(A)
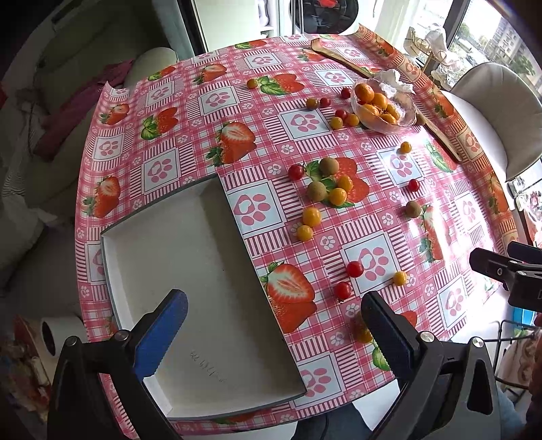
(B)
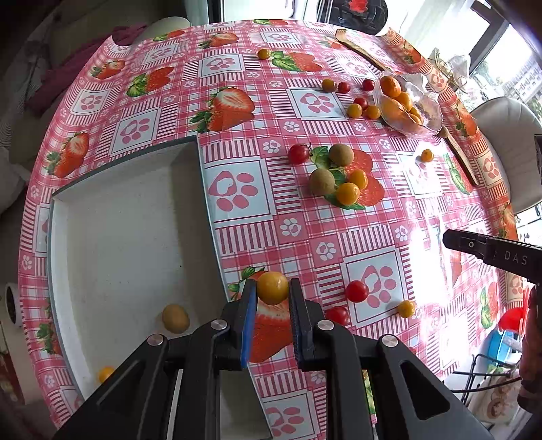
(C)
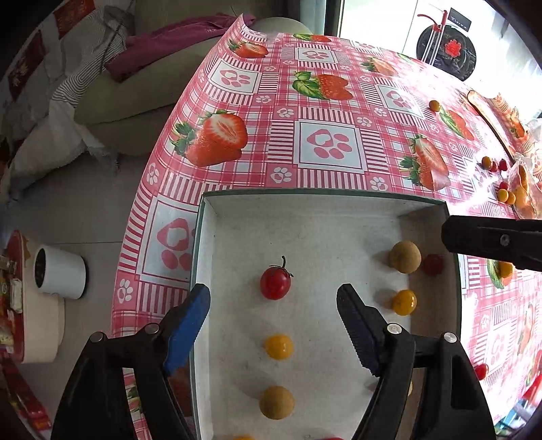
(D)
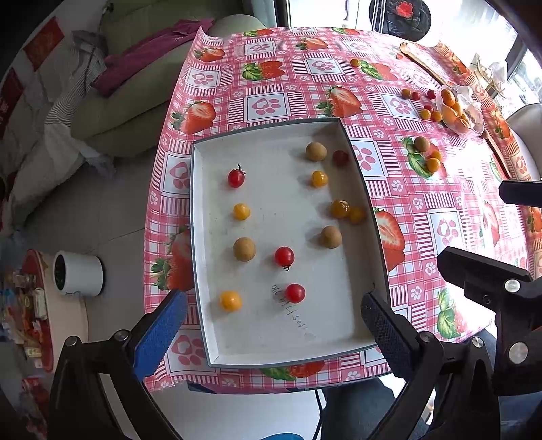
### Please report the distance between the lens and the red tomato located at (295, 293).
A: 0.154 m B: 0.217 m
B: 0.217 m

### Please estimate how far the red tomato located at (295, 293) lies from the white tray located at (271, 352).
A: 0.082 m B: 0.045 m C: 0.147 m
A: 0.082 m

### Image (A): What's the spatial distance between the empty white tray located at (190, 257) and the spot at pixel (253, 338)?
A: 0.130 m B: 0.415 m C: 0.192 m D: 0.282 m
A: 0.130 m

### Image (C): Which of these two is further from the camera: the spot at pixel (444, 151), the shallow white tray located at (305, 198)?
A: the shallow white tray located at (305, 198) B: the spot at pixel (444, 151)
B: the spot at pixel (444, 151)

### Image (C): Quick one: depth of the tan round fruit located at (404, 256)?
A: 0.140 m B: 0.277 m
A: 0.140 m

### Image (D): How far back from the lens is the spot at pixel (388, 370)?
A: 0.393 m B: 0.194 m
B: 0.194 m

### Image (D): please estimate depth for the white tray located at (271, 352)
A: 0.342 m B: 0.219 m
B: 0.219 m

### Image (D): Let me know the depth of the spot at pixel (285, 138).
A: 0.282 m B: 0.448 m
A: 0.282 m

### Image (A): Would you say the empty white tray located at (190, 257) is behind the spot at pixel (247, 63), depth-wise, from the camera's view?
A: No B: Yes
A: No

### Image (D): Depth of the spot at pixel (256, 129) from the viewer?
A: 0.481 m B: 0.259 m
B: 0.259 m

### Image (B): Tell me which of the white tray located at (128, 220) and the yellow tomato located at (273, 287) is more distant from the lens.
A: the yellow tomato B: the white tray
B: the white tray

